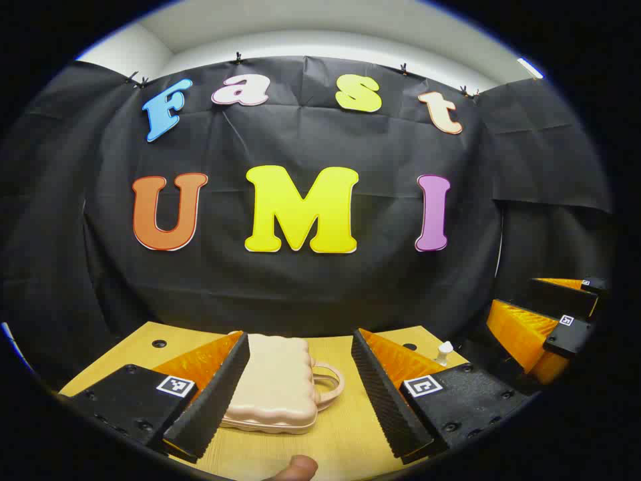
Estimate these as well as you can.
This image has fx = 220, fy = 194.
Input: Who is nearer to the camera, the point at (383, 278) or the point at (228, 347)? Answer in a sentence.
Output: That would be the point at (228, 347).
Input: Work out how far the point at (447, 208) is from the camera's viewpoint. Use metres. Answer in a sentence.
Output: I'd say 0.630 meters.
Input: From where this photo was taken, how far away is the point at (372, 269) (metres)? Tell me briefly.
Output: Approximately 0.601 meters.
